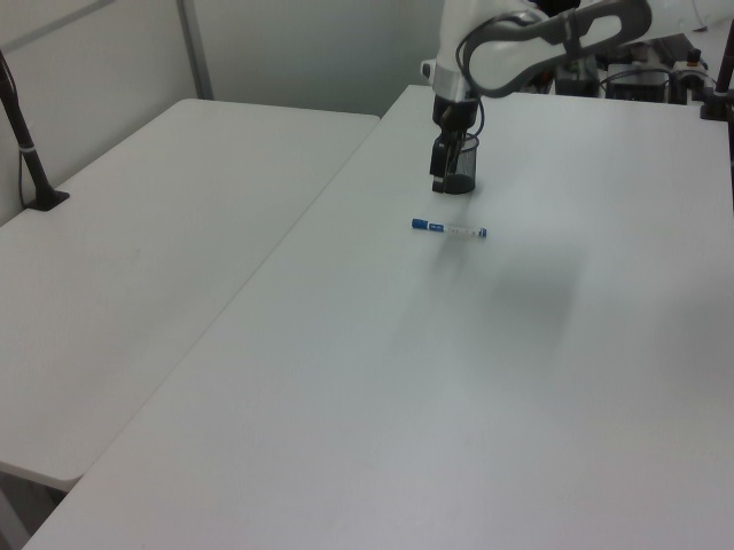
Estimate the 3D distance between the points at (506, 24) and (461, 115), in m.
0.19
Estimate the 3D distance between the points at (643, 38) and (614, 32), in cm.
4.4
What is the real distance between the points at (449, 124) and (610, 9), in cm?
33.4
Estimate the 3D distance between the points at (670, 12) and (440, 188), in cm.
46.3
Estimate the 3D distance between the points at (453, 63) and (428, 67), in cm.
8.6
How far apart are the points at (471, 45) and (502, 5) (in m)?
0.10
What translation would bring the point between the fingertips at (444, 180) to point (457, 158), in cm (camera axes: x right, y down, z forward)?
2.4, -4.1, 0.8
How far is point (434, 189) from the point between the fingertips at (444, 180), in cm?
4.9
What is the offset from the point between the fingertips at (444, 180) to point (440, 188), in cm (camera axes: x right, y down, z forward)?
-1.1, 2.0, -4.5
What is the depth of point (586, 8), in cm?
92.4
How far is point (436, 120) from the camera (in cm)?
118.7
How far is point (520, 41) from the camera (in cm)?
96.3
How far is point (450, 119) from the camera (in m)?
1.17
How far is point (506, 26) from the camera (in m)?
0.99
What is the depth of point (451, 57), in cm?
110.6
